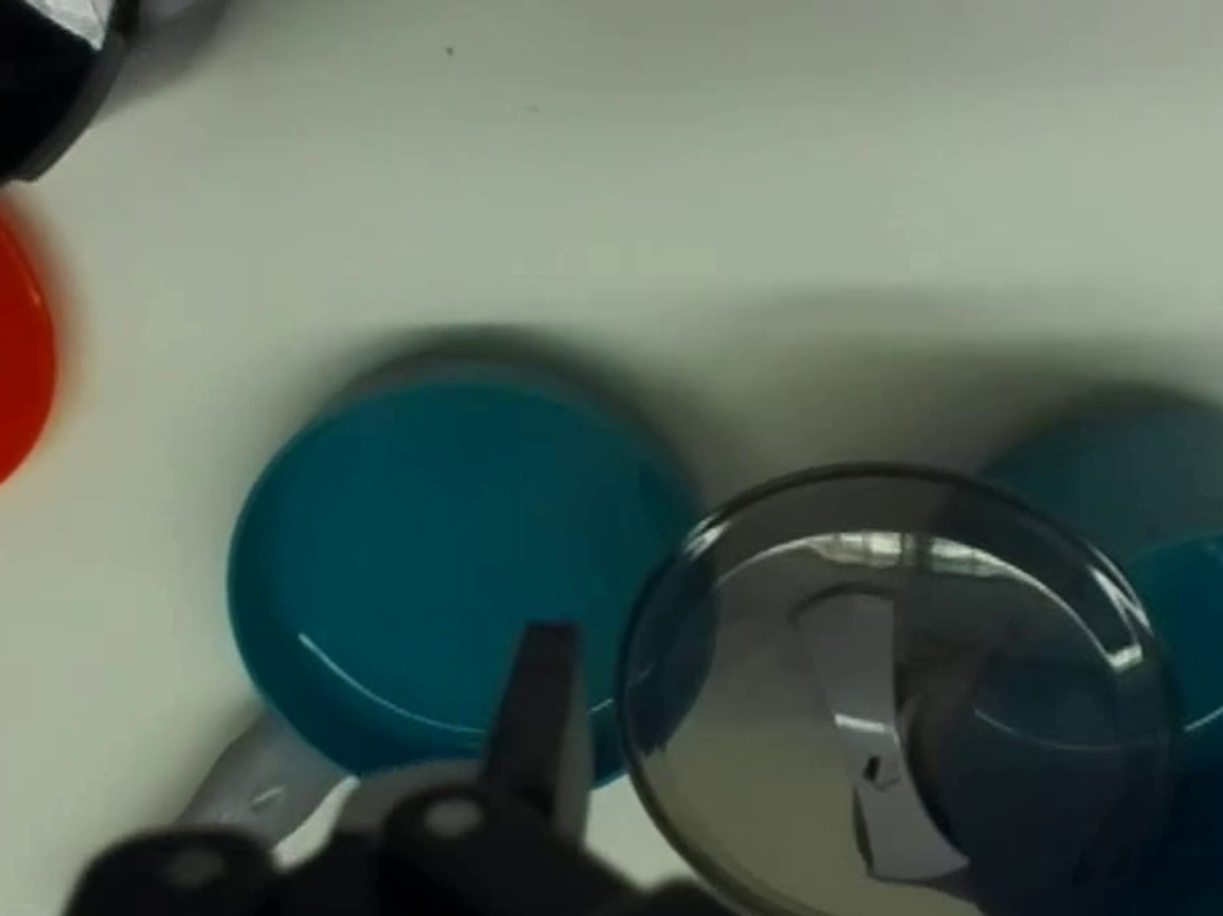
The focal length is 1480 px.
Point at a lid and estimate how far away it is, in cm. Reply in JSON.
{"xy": [895, 689], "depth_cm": 28.7}
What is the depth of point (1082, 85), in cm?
31.8
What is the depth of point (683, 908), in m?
0.098
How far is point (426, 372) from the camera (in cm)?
33.8
